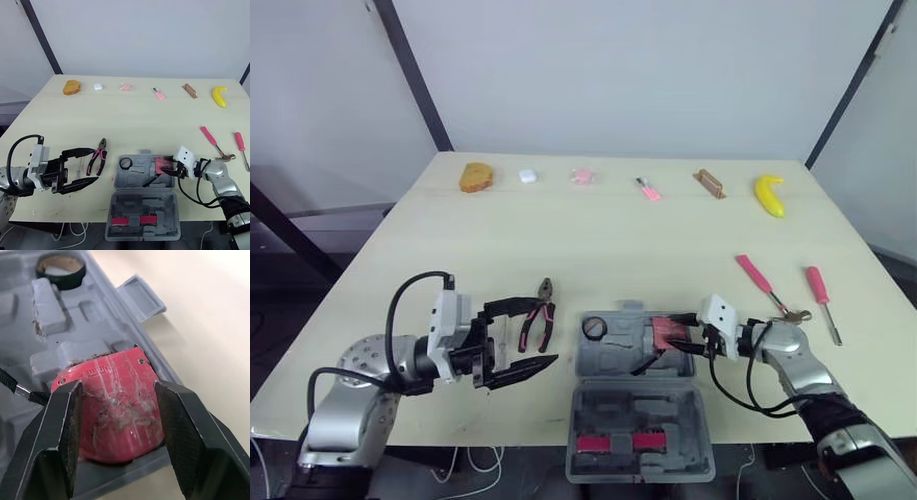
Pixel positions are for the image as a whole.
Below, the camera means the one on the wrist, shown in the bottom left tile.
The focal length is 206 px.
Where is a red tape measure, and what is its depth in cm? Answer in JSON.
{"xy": [114, 421], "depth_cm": 9.6}
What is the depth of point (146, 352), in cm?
12.9
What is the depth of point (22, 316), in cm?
15.0
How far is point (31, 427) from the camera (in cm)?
6.4
